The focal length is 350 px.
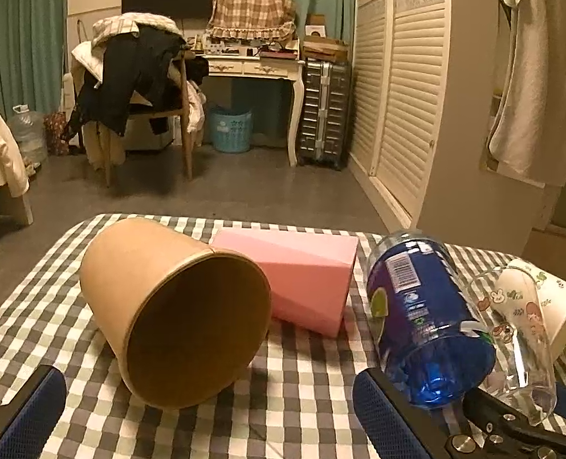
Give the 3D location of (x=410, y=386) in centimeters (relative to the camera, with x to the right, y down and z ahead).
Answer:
(7.6, 8.4, 17.5)

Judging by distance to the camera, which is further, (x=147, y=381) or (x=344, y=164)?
(x=344, y=164)

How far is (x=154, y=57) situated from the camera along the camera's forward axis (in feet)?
4.141

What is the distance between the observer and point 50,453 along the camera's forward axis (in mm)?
117

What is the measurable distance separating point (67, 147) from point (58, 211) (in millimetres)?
1094

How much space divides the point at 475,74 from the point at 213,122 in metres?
1.789

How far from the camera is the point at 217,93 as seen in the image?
2421mm

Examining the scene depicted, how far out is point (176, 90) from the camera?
5.321 ft

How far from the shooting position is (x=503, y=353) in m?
0.229

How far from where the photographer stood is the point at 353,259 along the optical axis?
208mm

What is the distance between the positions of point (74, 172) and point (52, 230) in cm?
81.8

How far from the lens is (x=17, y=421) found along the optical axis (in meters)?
0.057

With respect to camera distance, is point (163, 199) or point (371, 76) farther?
point (371, 76)

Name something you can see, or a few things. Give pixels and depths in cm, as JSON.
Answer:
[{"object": "wardrobe", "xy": [404, 51], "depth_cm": 149.2}, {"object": "brown paper cup", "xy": [173, 310], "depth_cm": 21.4}, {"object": "pink faceted box", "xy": [307, 279], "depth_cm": 20.8}, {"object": "floor", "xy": [222, 188], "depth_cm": 184.4}]

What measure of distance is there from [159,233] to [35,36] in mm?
3310

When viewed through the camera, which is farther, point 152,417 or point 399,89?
point 399,89

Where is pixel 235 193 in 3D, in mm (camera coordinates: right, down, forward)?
(-242, -187, 1792)

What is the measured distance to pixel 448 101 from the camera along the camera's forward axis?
105.3 cm
